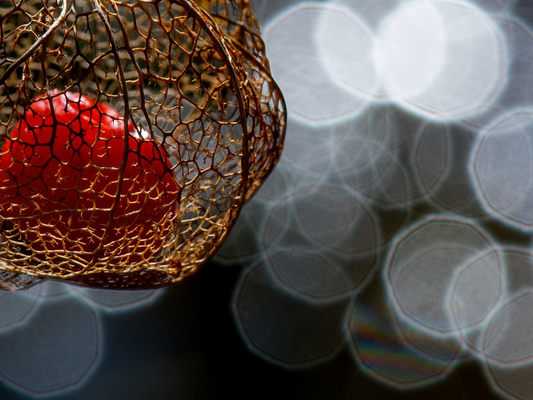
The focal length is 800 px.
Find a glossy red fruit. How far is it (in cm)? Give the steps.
Position in the image: (86, 182)
Edge pixels: (10, 137), (170, 232)
Size in pixels = sqrt((170 - 10)^2 + (232 - 137)^2) = 186 px
Actual size ≈ 1.4 cm
Depth = focal length * actual size / size in pixels = 800 * 1.4 / 186 = 6.0 cm
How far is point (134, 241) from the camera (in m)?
0.06
